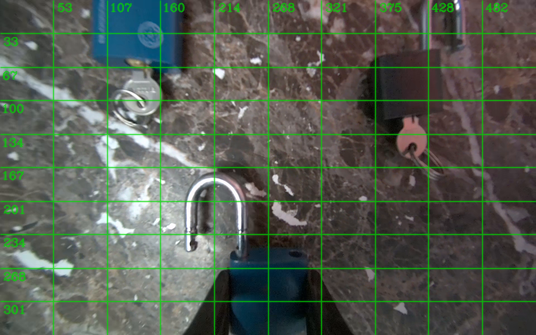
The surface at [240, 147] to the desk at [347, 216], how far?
70 mm
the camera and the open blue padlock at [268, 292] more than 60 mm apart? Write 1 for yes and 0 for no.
1
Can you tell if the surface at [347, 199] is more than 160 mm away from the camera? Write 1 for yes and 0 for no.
0
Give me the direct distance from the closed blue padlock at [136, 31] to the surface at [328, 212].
123 mm
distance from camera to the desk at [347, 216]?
105 mm
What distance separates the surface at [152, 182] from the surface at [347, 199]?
106 mm
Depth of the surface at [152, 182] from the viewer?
101 mm
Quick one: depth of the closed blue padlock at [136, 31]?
82 mm
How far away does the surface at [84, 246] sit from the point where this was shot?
102 mm
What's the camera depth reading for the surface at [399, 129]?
98 mm
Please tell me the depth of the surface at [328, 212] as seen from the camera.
105 mm
